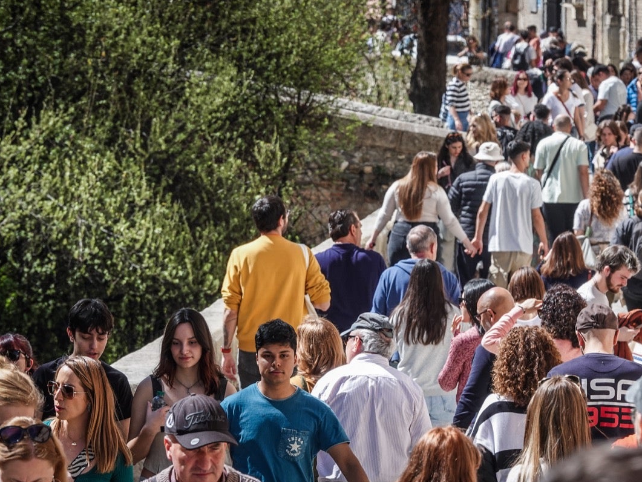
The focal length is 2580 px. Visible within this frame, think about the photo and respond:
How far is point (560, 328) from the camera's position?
1241 cm

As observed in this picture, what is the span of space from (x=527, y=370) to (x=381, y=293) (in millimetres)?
5885

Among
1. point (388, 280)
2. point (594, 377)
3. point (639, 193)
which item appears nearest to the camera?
point (594, 377)

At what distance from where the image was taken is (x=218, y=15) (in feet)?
106

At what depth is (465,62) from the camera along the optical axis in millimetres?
37534

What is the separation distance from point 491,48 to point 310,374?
57.5m

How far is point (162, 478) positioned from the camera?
8.48 m

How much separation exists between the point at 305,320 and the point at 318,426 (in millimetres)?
2756

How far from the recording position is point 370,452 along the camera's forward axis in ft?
37.4

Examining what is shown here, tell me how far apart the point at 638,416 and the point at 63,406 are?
3424mm

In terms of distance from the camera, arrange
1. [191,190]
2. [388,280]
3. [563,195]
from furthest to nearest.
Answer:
[191,190] → [563,195] → [388,280]

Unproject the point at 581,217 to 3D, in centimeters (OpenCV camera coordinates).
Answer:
(224, -20, 2220)

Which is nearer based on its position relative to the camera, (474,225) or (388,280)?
(388,280)

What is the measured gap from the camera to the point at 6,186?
2608 cm

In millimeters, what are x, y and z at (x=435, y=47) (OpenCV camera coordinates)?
(1840, -3094, 41263)

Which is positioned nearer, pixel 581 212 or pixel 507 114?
pixel 581 212

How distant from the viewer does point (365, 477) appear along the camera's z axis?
10.5 metres

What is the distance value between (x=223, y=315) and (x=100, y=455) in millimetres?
6702

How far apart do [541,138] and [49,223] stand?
6.11 meters

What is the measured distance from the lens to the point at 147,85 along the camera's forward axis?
2998 cm

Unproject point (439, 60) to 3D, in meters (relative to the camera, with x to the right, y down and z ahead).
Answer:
(1.92, -2.92, 41.64)

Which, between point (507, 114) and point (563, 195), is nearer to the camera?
point (563, 195)

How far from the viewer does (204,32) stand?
32278 mm
